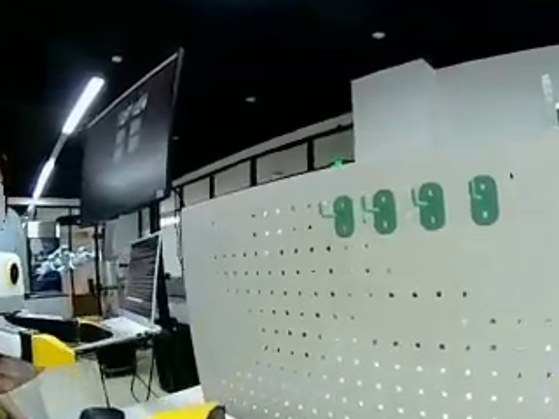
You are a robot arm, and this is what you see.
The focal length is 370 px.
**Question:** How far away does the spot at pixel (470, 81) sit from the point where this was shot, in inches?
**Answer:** It's about 103.6 inches away.

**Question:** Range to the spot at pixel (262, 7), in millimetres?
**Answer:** Around 2449 millimetres.

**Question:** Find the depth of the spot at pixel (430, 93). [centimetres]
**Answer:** It's about 279.7 centimetres away.

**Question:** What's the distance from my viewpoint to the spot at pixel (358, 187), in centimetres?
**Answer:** Around 38.6 centimetres.

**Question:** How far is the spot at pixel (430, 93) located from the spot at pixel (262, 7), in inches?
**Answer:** Roughly 60.6 inches.

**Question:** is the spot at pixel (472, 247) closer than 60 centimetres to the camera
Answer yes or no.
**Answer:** yes

